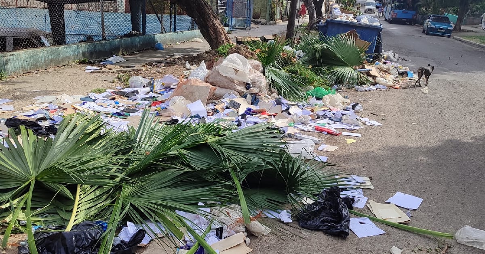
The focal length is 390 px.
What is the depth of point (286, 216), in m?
3.240
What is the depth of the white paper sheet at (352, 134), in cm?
571.9
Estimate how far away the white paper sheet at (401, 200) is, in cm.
368.9
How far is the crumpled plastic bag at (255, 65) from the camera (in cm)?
768.8
